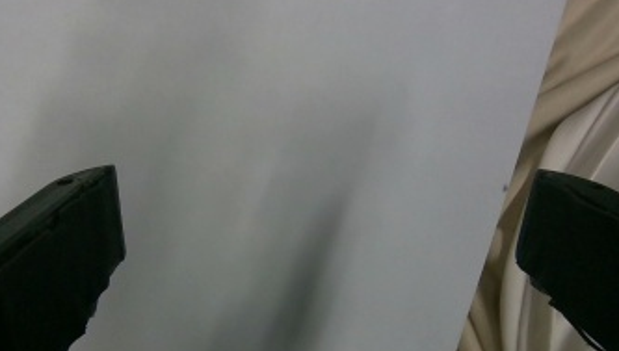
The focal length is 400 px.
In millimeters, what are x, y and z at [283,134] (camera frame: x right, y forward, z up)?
(-11, 170, 17)

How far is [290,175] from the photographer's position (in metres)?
0.170

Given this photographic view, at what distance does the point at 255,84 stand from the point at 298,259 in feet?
0.248

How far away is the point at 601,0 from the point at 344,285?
232mm

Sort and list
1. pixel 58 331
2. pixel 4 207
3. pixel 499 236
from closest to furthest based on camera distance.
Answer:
pixel 58 331, pixel 4 207, pixel 499 236

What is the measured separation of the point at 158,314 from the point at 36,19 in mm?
133

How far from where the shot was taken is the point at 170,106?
0.164m

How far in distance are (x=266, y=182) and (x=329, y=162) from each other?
0.028 m

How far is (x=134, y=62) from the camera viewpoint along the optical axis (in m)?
0.163

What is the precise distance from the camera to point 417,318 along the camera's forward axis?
17.5 cm

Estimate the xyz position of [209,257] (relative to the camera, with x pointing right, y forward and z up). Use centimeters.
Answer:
(-4.1, 16.4, -3.4)

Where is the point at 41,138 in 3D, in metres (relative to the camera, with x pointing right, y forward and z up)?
(-0.109, 0.157, 0.015)

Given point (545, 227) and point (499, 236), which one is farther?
point (499, 236)

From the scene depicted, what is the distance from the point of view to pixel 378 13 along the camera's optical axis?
0.584 ft

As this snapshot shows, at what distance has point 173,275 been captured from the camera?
0.530ft

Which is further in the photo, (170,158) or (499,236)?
(499,236)

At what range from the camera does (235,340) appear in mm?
164

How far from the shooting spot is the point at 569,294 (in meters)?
0.078

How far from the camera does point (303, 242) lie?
0.556ft

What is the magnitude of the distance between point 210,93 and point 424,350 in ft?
0.462

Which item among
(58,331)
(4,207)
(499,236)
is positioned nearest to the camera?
(58,331)

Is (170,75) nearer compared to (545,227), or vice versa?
(545,227)

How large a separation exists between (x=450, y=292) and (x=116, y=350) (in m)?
0.140
